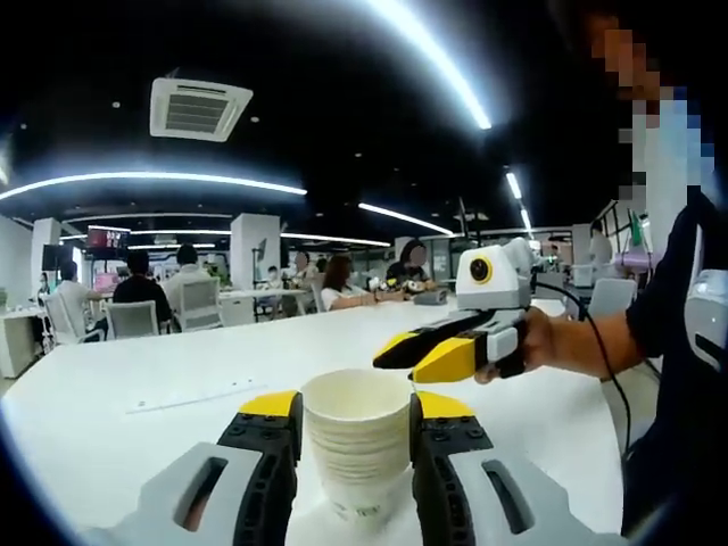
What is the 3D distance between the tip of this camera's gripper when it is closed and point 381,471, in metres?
0.056

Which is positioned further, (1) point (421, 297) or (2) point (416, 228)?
(2) point (416, 228)

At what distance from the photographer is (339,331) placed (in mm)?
838

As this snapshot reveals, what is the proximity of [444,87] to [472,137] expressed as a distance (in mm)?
1048

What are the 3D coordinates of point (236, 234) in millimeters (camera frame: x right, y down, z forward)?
(-2987, -1218, 5161)

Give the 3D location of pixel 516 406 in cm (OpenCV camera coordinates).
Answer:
(23.5, 18.2, 27.3)

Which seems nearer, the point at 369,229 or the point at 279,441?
the point at 279,441

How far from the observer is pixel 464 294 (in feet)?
0.789

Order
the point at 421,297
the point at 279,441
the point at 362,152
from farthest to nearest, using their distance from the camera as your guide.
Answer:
the point at 362,152 → the point at 421,297 → the point at 279,441

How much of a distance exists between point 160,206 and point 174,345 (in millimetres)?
5429

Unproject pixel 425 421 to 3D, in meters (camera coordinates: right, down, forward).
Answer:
(0.025, 0.052, 0.080)

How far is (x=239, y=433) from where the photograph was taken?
2.70 inches

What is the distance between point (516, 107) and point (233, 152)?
137.38 inches

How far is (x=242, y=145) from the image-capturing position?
7.932ft

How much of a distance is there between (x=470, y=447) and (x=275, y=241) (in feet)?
19.440

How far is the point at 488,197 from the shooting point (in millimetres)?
4351

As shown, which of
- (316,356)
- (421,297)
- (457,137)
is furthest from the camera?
(457,137)

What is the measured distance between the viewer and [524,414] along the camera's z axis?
0.247 m

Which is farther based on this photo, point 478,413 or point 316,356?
point 316,356

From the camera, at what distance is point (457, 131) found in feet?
7.674

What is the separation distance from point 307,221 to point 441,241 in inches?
126.81

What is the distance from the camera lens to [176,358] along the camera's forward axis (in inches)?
19.15

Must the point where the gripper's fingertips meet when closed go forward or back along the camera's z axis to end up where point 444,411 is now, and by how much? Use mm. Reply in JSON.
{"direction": "back", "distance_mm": 40}

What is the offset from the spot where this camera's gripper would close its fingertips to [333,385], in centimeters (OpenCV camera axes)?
(-1.3, 0.7, 0.7)

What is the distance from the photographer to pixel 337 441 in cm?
10.2

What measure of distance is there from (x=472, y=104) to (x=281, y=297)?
3479 millimetres

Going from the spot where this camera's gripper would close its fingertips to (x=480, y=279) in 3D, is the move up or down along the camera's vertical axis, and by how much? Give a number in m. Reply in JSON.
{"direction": "up", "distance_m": 0.057}
